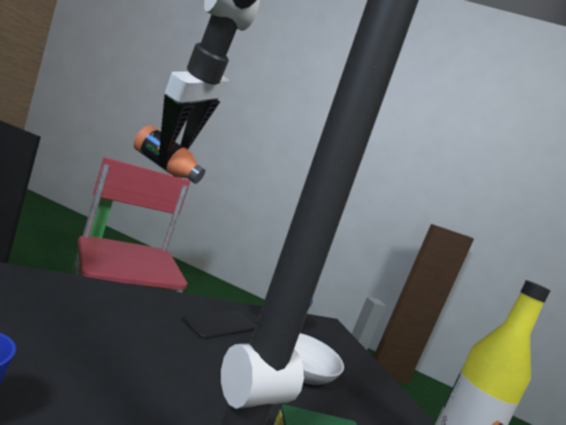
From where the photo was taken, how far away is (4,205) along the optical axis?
1.07 m

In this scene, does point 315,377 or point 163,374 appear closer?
point 163,374

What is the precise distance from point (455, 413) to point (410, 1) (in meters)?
0.51

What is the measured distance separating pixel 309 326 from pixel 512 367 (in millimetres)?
461

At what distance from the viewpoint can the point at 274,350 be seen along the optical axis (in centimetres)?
35.1

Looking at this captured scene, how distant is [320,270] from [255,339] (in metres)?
0.09

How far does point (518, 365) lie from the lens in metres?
0.51

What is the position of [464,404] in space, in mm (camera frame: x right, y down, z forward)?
(241, 254, 531)

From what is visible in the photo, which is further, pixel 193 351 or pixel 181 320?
pixel 181 320

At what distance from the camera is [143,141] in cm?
65.5

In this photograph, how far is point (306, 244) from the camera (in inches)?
13.38

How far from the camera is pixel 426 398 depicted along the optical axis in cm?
255.8

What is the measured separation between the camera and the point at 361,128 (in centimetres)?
32.9

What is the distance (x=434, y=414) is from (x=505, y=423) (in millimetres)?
2192

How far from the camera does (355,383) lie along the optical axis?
2.389 ft

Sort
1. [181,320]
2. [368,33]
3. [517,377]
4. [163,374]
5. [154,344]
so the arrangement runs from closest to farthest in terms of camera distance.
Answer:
[368,33], [517,377], [163,374], [154,344], [181,320]

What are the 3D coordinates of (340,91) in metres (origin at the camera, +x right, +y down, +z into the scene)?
(0.048, -0.101, 0.335)
